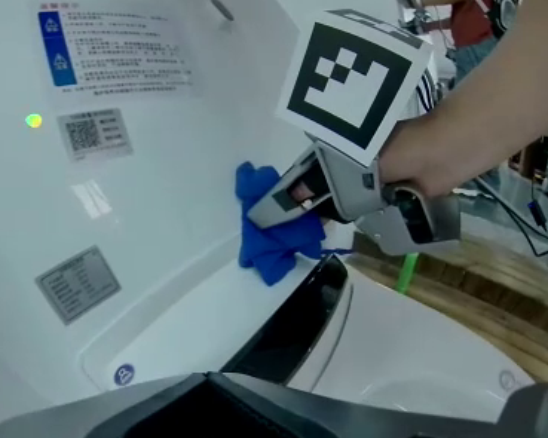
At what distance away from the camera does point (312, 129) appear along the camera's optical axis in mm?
132

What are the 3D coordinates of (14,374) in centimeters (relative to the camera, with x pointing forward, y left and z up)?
(5.8, 15.9, -9.6)

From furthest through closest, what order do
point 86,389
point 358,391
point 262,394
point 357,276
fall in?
point 357,276, point 358,391, point 86,389, point 262,394

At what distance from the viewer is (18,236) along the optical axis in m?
0.081

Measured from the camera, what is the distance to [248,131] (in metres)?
0.264

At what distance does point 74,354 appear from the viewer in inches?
3.88

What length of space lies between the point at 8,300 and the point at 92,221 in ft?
0.261

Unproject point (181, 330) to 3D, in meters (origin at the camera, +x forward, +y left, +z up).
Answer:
(0.178, 0.081, -0.103)

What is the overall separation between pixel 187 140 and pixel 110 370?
8.78 inches

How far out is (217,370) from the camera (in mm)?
145

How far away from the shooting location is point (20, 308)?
7.4 cm

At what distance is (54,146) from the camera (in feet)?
0.342

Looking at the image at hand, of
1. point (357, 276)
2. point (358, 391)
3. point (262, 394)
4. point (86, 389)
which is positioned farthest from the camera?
point (357, 276)

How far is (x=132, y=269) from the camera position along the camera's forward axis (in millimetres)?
145

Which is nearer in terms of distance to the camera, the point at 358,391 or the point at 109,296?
the point at 109,296

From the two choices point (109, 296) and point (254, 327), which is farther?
point (254, 327)

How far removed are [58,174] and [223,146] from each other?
0.518ft

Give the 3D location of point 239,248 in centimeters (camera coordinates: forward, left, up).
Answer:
(24.5, 3.7, -3.2)

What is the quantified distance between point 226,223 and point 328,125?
0.466 feet

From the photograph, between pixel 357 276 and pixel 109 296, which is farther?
pixel 357 276

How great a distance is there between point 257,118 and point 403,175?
188 millimetres

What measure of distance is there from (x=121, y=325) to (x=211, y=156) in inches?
6.98

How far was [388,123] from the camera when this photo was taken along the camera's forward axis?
0.108 meters
